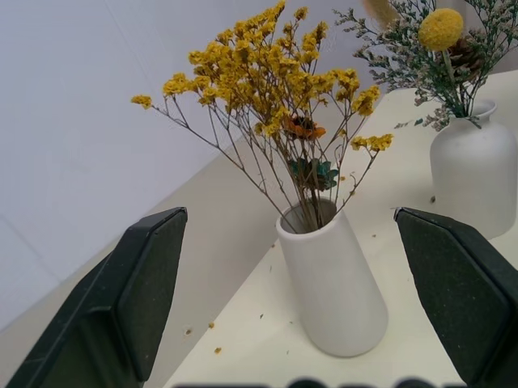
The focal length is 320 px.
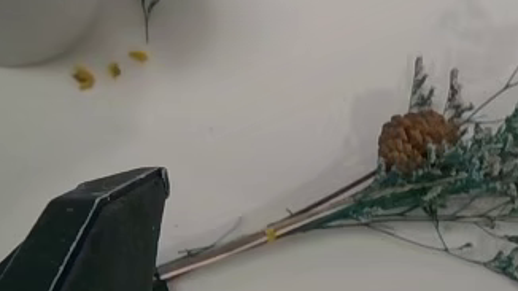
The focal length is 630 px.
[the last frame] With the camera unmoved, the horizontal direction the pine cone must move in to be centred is left.
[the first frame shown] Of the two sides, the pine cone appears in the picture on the right.
